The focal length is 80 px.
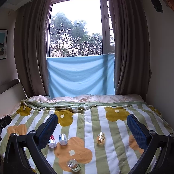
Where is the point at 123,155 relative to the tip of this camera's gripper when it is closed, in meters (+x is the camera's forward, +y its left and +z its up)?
(0.230, -0.223, -0.400)

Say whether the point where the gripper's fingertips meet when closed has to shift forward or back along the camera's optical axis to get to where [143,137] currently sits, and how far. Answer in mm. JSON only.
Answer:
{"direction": "back", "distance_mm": 67}

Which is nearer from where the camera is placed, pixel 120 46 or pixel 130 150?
pixel 130 150

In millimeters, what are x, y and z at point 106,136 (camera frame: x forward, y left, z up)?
(529, -147, -374)

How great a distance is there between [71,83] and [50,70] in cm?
40.0

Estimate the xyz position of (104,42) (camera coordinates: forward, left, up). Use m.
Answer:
(1.013, -0.235, 0.617)

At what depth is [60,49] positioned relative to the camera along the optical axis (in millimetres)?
1109

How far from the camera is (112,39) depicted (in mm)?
971

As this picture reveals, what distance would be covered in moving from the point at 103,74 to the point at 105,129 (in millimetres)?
833

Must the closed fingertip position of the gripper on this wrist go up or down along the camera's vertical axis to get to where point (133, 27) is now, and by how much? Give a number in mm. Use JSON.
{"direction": "up", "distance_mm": 732}

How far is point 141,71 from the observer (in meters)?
0.93

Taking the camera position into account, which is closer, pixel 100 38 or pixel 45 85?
pixel 100 38

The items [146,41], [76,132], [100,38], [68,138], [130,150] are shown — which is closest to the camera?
[130,150]

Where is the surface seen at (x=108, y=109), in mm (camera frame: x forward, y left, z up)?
(766, -206, -224)

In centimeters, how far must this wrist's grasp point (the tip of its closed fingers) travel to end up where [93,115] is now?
64.5

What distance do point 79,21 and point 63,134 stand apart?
136.9 centimetres

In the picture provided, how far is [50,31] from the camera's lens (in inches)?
39.00

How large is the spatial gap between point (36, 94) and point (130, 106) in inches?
51.42

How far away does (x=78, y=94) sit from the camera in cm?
130.8

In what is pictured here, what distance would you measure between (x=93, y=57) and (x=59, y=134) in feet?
3.37

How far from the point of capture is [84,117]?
0.73 meters

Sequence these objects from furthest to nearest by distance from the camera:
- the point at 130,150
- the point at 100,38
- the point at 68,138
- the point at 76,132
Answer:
the point at 100,38 → the point at 76,132 → the point at 68,138 → the point at 130,150

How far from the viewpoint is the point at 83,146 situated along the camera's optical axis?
462 millimetres

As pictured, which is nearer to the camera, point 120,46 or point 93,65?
point 120,46

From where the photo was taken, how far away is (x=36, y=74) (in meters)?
1.02

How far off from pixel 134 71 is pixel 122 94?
39.2 cm

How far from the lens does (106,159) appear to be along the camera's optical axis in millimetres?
355
